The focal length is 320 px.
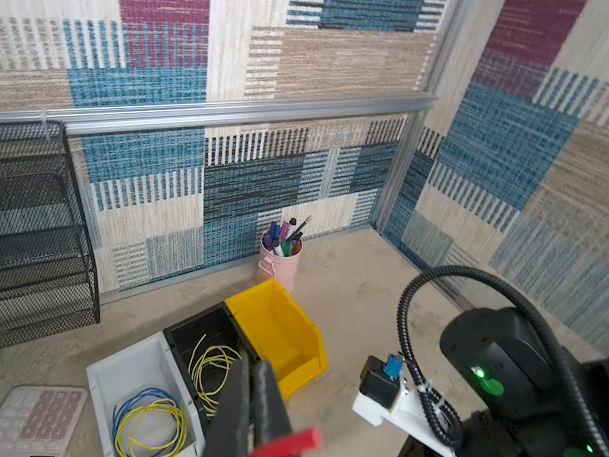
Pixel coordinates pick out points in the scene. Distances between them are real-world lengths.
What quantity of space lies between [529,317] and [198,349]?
0.496 meters

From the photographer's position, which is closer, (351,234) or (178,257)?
(178,257)

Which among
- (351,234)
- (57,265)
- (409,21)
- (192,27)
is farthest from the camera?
(351,234)

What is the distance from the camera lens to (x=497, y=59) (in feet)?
2.304

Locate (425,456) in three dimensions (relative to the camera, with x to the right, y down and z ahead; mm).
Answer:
(108, 195, 340)

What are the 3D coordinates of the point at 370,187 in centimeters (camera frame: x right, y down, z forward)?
(18.3, -11.8, 96.9)

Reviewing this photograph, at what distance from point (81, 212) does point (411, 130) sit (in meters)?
0.796

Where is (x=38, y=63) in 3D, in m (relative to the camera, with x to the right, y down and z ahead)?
(-0.369, -0.214, 0.378)

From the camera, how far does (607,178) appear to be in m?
0.624

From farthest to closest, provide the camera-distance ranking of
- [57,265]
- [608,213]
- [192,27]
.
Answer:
[608,213]
[57,265]
[192,27]

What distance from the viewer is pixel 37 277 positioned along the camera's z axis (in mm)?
536

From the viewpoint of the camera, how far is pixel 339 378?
64.5 centimetres

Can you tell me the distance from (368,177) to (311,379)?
542mm

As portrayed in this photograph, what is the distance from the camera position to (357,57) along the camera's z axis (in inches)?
26.50

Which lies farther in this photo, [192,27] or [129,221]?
[129,221]

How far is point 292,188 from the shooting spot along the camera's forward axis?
31.77 inches

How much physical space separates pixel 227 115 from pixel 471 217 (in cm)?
62.4

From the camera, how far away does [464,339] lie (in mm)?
310

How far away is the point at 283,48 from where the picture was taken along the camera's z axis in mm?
568

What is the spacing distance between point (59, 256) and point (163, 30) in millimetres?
428

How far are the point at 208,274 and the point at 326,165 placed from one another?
38.9cm

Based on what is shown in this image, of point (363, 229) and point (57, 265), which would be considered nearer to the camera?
point (57, 265)

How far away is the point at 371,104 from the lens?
0.705 m
